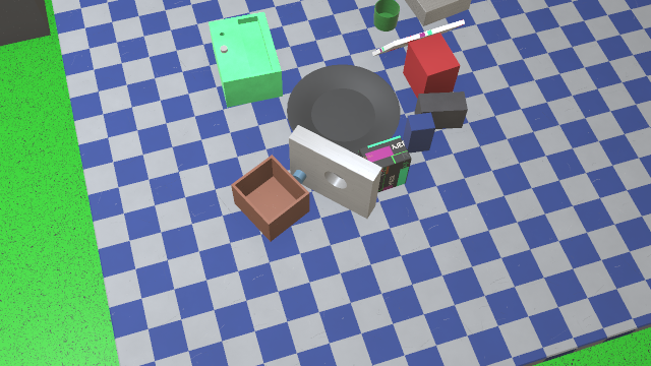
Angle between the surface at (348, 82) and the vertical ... 69°
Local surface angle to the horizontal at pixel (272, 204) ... 0°
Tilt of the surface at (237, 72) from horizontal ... 0°
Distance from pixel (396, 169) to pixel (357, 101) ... 19.1cm
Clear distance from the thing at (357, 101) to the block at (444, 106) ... 2.8cm
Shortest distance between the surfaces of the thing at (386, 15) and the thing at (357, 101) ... 10.8cm
